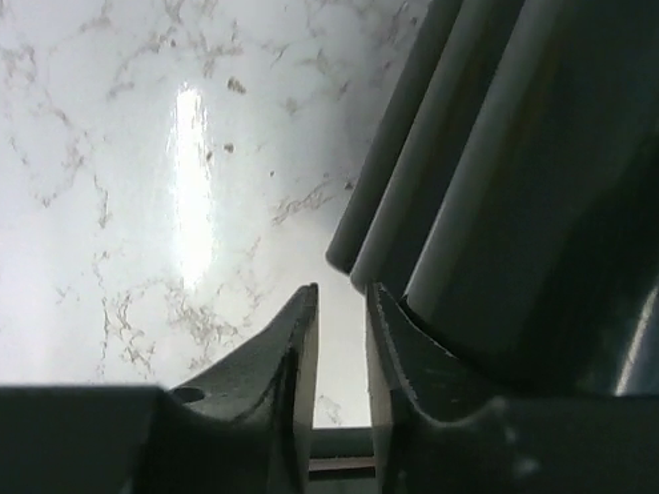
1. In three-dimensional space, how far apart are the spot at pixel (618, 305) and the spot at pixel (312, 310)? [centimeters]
Looks like 6.9 centimeters.
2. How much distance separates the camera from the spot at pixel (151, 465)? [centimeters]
Approximately 4.3 centimeters.
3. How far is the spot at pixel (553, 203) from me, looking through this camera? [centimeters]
About 10.1 centimeters.
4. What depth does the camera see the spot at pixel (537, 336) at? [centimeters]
Its depth is about 10.2 centimeters.
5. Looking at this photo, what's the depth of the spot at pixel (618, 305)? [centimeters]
Roughly 9.7 centimeters from the viewpoint.
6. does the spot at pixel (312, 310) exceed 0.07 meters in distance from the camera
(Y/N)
Y.
